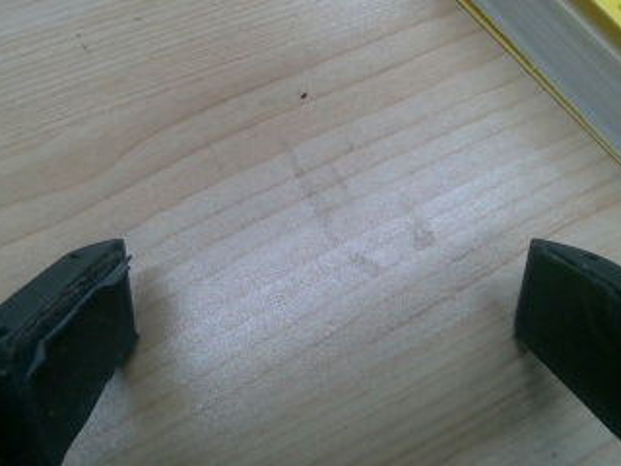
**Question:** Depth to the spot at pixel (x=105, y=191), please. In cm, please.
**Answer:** 10.9 cm.

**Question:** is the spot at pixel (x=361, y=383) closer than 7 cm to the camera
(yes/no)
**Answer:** No.

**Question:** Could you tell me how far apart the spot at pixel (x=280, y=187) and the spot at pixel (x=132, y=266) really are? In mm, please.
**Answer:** 43 mm.

